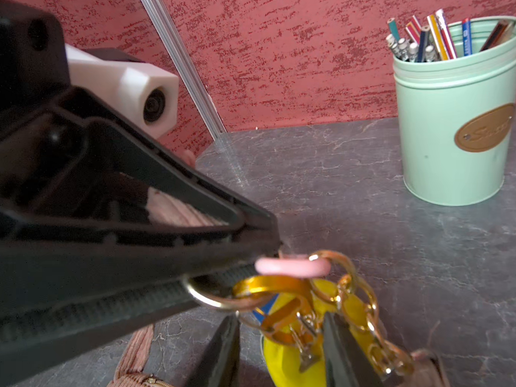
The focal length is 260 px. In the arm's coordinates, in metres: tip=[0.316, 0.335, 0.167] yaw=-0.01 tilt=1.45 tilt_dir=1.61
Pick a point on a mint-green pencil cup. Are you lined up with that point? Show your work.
Mint-green pencil cup: at (457, 118)
Spot straight below the gripper: (279, 329)
Error right in the image: about 0.155 m
Error up in the image: about 0.178 m
Image right, in the arm's axes = (cos(yaw), sin(yaw)) = (cos(-0.01), sin(-0.01)) = (1.000, -0.010)
Image up, in the arm's axes = (-sin(yaw), cos(yaw)) = (0.010, 1.000)
Move = error right * image right + error up * image up = 0.155 * (1.000, -0.010) + 0.178 * (0.010, 1.000) = (0.157, 0.176) m
New position = tip + move = (0.316, 0.335) + (0.157, 0.176) = (0.473, 0.511) m
Distance to move = sqrt(0.157^2 + 0.176^2) = 0.236 m
Lined up (within 0.02 m)? 0.236 >= 0.02, so no
